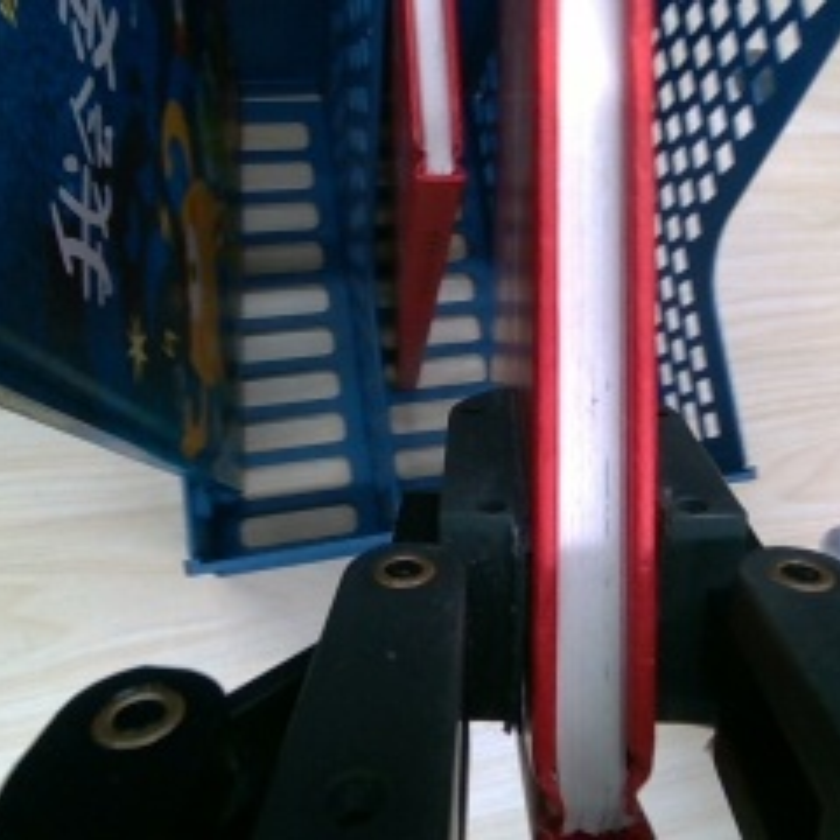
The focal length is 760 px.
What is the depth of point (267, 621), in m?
0.380
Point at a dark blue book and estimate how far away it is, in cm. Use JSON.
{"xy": [40, 271], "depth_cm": 14.3}
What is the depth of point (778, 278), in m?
0.484
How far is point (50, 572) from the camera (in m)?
0.362
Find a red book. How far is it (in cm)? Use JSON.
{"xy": [575, 197], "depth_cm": 8.7}
